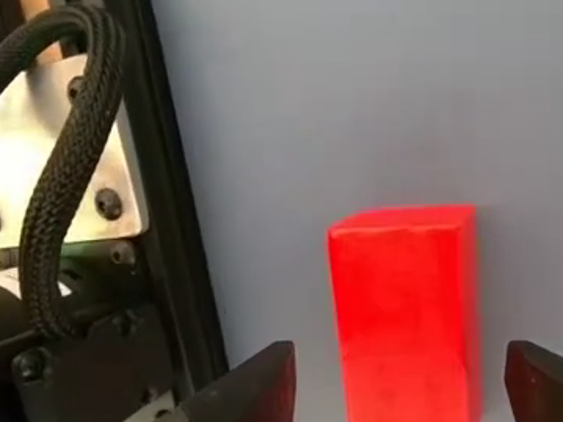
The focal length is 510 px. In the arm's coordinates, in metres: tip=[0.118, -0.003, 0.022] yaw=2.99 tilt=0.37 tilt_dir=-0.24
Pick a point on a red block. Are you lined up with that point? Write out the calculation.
Red block: pixel (403, 247)
Going straight down, the gripper lands at: (411, 347)
Error right in the image: about -0.002 m
Error up in the image: about 0.023 m
Image right, in the arm's axes = (cos(yaw), sin(yaw)) = (cos(2.99), sin(2.99)) = (-0.989, 0.151)
Image up, in the arm's axes = (-sin(yaw), cos(yaw)) = (-0.151, -0.989)
Move = error right * image right + error up * image up = -0.002 * (-0.989, 0.151) + 0.023 * (-0.151, -0.989) = (-0.001, -0.023) m
Goal = tip + move = (0.118, -0.003) + (-0.001, -0.023) = (0.117, -0.026) m
Distance to move = sqrt((-0.001)^2 + (-0.023)^2) = 0.023 m
Lined up (within 0.02 m)? 0.023 >= 0.02, so no
